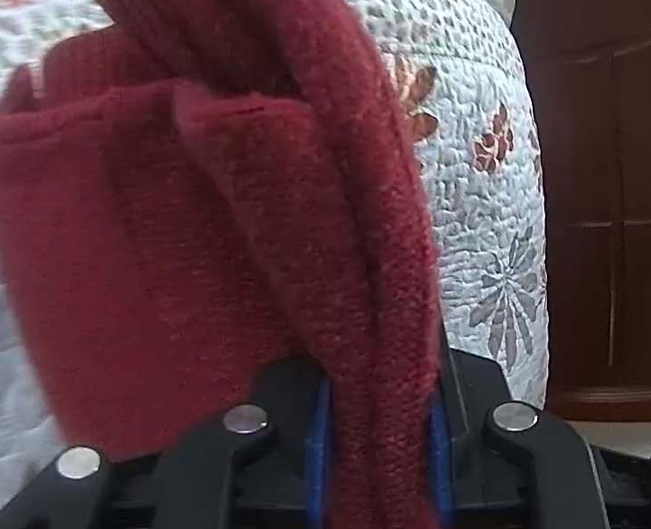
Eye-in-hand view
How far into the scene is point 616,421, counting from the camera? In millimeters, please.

about 1079 millimeters

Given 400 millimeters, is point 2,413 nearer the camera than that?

yep

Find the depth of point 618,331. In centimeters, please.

about 104.3 centimeters

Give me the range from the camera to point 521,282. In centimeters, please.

about 68.1 centimeters

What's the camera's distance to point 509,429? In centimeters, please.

about 7.5 centimeters

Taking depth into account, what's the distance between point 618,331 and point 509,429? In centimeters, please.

about 113.8 centimeters

